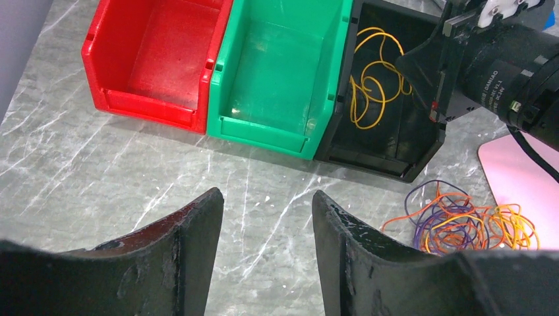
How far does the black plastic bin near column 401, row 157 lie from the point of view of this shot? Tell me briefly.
The depth is 34.6 centimeters.
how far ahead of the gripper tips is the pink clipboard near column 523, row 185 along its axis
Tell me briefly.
13.4 centimeters along the approach axis.
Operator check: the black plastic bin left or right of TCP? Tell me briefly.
The black plastic bin? right.
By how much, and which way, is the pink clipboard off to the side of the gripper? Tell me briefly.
Roughly 33.3 centimeters to the right for the pink clipboard.
